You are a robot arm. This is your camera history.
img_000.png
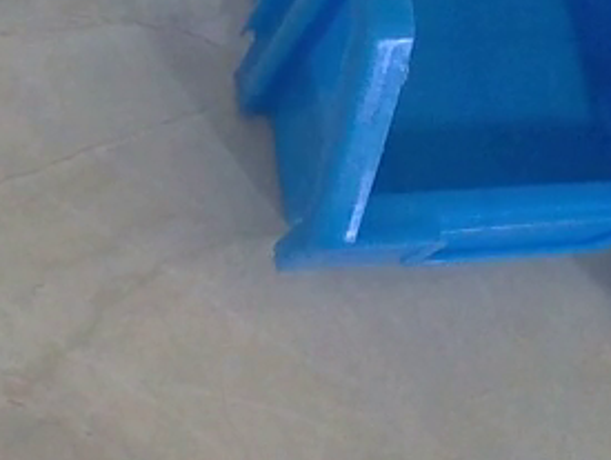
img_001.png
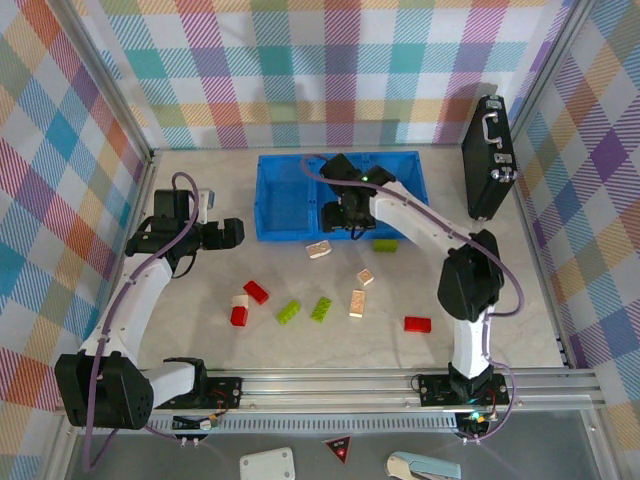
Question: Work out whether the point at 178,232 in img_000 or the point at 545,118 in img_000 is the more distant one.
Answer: the point at 545,118 in img_000

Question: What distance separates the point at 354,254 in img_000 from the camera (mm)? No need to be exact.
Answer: approx. 250 mm

